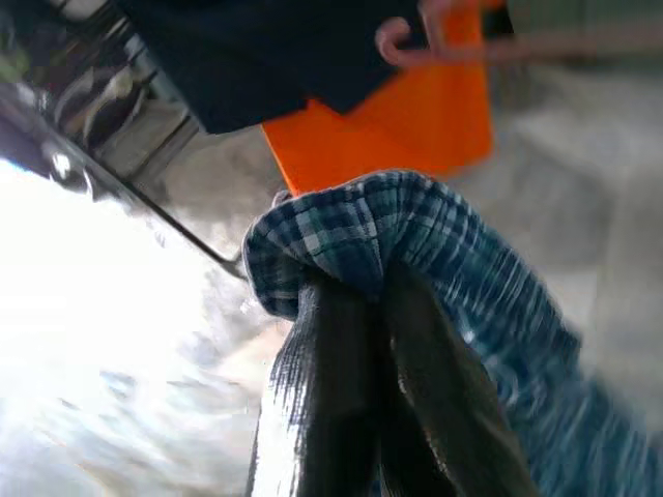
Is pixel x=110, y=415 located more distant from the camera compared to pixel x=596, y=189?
Yes
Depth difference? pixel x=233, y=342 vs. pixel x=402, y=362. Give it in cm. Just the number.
97.2
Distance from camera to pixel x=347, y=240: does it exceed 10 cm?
No
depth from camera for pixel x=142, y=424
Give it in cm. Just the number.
101.3
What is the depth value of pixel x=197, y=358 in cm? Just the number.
105.3
